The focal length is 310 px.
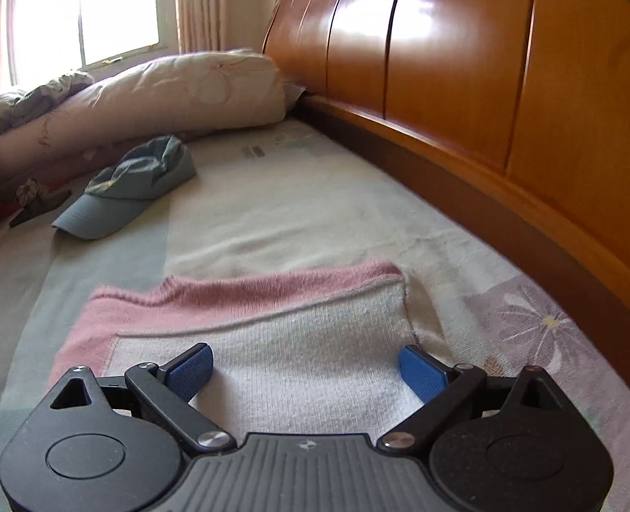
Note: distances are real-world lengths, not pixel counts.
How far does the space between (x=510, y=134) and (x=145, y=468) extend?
1.145ft

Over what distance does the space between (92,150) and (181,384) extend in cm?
72.3

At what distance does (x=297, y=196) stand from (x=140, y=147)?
31.3 centimetres

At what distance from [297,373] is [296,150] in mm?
479

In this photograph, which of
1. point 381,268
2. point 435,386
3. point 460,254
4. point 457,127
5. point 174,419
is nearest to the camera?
point 174,419

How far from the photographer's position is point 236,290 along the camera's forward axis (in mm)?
192

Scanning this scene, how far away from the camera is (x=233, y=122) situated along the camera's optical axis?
636 millimetres

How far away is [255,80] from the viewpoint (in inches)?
24.52

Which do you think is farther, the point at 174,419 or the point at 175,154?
the point at 175,154

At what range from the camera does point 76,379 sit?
64mm

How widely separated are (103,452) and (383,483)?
0.06 meters

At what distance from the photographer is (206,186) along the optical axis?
1.415ft

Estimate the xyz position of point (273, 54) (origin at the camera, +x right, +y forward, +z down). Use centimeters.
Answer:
(-15.8, 105.7, -80.5)

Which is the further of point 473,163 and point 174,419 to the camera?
point 473,163

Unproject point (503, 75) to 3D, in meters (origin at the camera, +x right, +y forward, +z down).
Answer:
(0.191, 0.237, -0.187)

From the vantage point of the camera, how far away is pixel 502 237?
0.905ft

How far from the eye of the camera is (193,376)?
10.8 centimetres

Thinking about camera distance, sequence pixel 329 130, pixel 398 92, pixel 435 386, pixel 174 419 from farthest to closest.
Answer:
1. pixel 329 130
2. pixel 398 92
3. pixel 435 386
4. pixel 174 419

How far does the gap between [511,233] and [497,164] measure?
7.4 centimetres

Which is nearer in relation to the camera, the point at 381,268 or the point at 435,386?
the point at 435,386

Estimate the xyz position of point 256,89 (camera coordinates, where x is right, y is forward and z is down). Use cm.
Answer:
(-12.8, 62.0, -37.2)

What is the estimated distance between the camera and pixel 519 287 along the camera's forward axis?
233 millimetres

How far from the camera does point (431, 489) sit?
4.2cm
